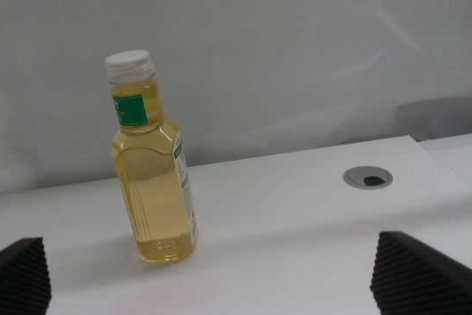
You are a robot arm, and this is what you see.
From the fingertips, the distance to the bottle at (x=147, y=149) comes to 8.7 inches.
